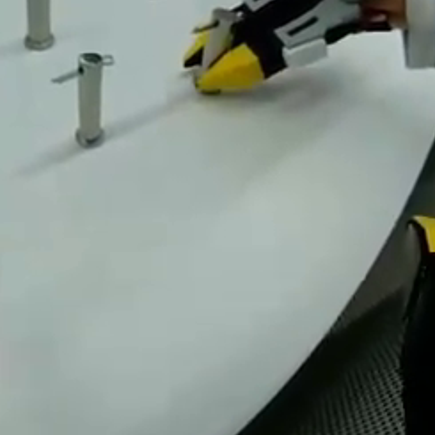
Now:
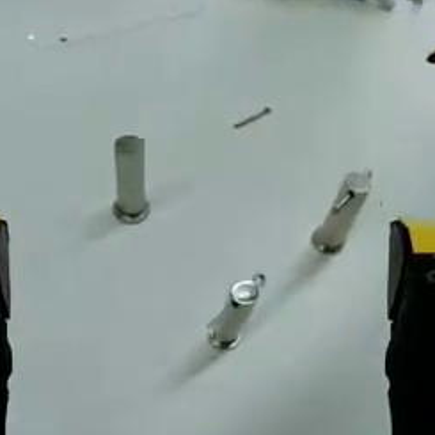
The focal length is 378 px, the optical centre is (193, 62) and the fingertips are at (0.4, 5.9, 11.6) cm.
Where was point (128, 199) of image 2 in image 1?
[35, 28]
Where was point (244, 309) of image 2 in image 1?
[90, 76]
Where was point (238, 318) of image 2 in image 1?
[91, 95]
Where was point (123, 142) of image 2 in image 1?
out of view
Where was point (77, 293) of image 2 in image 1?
out of view
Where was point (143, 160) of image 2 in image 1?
out of view
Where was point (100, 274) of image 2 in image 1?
out of view
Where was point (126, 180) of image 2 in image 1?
[35, 11]
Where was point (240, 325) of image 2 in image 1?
[96, 110]
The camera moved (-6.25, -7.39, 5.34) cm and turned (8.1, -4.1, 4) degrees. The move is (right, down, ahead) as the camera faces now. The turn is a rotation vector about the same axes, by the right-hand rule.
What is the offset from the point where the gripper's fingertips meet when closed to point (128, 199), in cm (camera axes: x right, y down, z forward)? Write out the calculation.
In image 1: (35, 28)
Lens distortion: too large to triangulate
Depth by eye ≈ 24.1 cm
Right of the camera ≈ -4.4 cm
Down from the camera ≈ 9.3 cm
Offset = (right, down, depth) - fingertips = (-4.4, 9.3, 24.1) - (0.4, 5.9, 11.6) = (-4.8, 3.4, 12.5) cm
Between the fingers? no
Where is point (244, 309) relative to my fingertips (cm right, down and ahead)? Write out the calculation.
In image 1: (90, 76)
Lens distortion: too large to triangulate
Depth by eye ≈ 14.7 cm
Right of the camera ≈ 2.4 cm
Down from the camera ≈ 11.5 cm
Offset = (right, down, depth) - fingertips = (2.4, 11.5, 14.7) - (0.4, 5.9, 11.6) = (2.0, 5.6, 3.1) cm
Between the fingers? no
